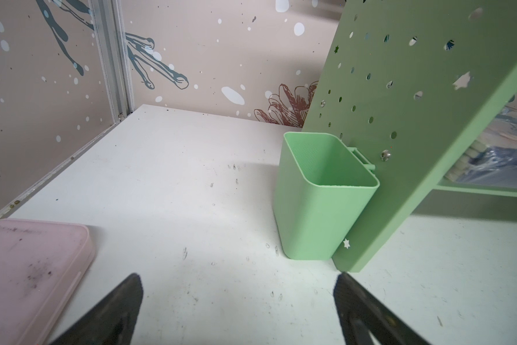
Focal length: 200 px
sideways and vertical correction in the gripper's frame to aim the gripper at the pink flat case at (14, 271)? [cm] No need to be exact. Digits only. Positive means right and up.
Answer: [-16, -4]
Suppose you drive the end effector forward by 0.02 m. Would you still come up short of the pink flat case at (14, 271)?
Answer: Yes
